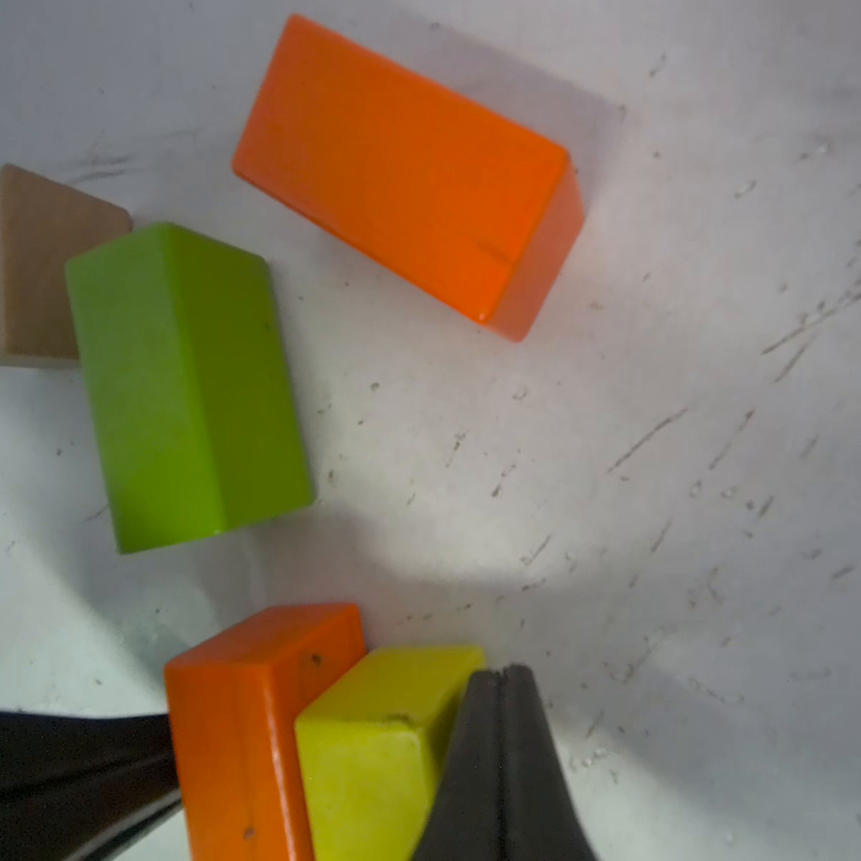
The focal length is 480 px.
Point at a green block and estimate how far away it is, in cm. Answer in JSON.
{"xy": [181, 354], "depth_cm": 9.6}
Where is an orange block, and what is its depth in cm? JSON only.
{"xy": [430, 181], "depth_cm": 8.3}
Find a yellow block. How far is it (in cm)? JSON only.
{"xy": [372, 730], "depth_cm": 8.6}
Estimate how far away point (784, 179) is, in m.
0.09
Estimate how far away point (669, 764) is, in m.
0.10
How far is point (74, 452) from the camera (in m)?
0.15
